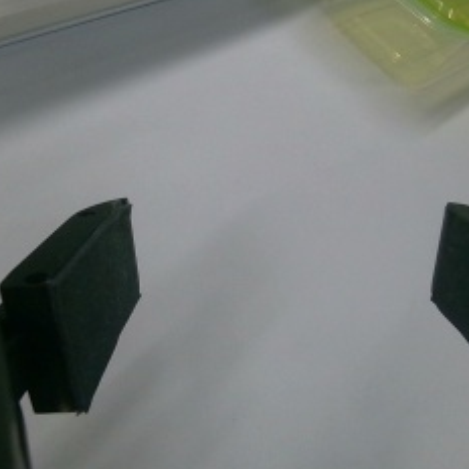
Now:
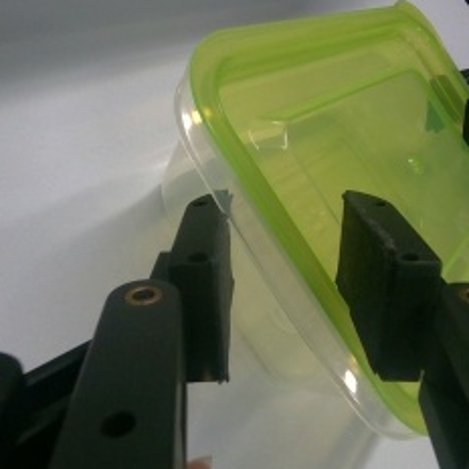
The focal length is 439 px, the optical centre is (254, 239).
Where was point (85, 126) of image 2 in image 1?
[179, 93]
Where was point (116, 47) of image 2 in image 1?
[192, 44]
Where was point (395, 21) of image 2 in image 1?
out of view
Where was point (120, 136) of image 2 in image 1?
[201, 97]
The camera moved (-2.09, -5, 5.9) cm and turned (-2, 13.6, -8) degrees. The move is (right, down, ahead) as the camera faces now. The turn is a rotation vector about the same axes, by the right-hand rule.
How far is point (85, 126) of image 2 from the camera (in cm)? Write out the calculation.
Same point in image 1: (179, 93)
Lens distortion: small
With the camera's turn undone = (179, 93) rotated by (2, -13.6, 8) degrees = (88, 48)
Disparity in y = 48 - 126 = -78 px
Pixels from centre = 48 - 239 = -191 px
Depth = (focal length × move down - pixels from centre × move ahead) / disparity = (439 × (-5) - (-191) × 5.9) / (-78) = (-2195 - (-1126.9)) / (-78) = -1068.1 / (-78) = 13.7 cm
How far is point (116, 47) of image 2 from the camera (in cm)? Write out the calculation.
Same point in image 1: (192, 44)
Lens distortion: small
With the camera's turn undone = (192, 44) rotated by (2, -13.6, 8) degrees = (110, -1)
Disparity in y = -1 - 47 = -48 px
Pixels from centre = -1 - 239 = -240 px
Depth = (focal length × move down - pixels from centre × move ahead) / disparity = (439 × (-5) - (-240) × 5.9) / (-48) = (-2195 - (-1416)) / (-48) = -779 / (-48) = 16.2 cm
